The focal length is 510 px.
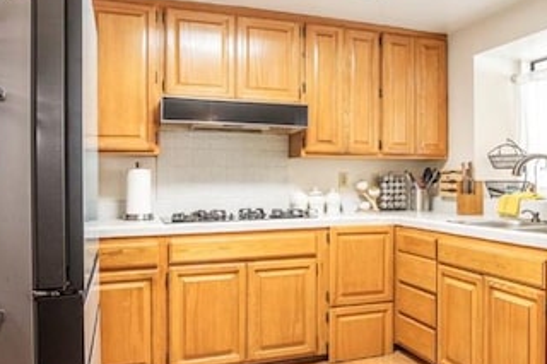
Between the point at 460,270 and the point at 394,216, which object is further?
the point at 394,216

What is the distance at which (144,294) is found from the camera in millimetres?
2837

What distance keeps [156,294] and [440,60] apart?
2.56 meters

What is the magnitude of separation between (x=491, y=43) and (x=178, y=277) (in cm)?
245

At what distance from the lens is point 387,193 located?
3.83 meters

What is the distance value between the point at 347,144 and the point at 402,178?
2.04 ft

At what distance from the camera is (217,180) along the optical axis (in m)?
3.58

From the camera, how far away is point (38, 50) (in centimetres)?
131

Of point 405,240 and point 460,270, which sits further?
point 405,240

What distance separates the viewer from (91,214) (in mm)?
1668

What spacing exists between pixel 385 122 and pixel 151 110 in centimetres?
159

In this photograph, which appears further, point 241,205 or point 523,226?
point 241,205

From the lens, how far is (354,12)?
3.36 meters

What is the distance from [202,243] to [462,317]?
4.78ft

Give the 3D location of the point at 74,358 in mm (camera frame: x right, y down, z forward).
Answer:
(-483, 435, 1346)

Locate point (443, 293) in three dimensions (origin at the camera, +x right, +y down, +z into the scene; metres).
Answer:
(0.95, 0.61, 2.75)

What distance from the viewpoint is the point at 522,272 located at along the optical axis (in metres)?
2.18

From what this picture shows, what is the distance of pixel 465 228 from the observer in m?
2.57

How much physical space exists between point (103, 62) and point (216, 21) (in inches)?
28.5

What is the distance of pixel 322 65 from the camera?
3488 millimetres

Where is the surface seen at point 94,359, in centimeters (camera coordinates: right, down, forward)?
(-56, 57, 173)
